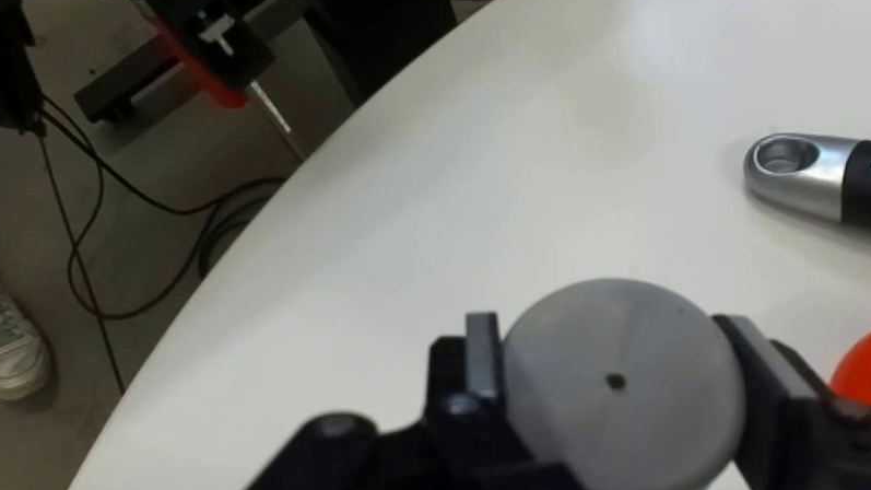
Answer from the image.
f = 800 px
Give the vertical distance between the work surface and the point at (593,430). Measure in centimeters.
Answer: 10.8 centimetres.
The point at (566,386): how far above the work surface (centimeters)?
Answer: 10.6 centimetres.
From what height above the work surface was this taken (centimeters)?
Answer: 25.9 centimetres.
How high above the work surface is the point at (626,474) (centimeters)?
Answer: 10.8 centimetres.
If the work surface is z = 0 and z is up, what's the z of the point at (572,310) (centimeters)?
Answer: 10.3 centimetres.
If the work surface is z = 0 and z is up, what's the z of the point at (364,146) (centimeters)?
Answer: 0.0 centimetres.
